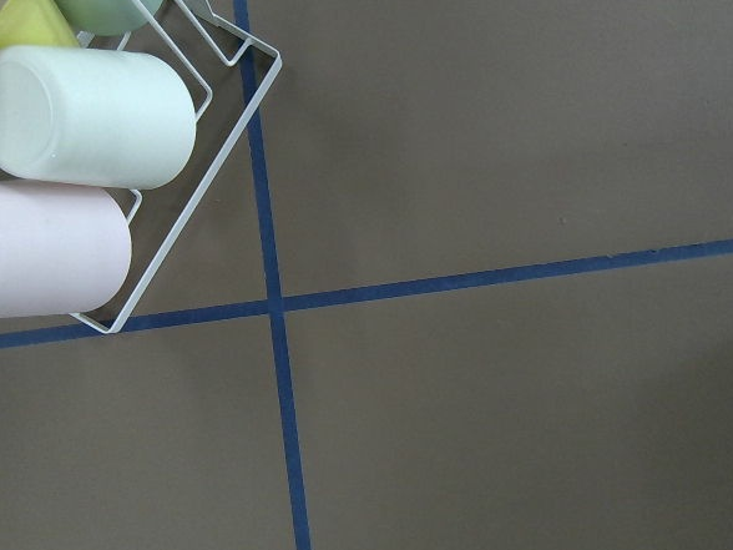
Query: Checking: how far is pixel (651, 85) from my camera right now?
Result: Close to 41.4 centimetres.
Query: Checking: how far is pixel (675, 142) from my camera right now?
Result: Close to 41.1 centimetres.
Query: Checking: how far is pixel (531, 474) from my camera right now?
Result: Close to 39.1 centimetres.
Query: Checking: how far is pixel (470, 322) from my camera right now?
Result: Close to 40.0 centimetres.
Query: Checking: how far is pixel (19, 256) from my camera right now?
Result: Close to 25.0 centimetres.
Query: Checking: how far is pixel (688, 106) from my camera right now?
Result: Close to 41.3 centimetres.
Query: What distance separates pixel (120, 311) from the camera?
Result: I'd say 39.6 centimetres.
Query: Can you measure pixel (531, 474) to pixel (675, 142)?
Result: My estimate is 25.2 centimetres.
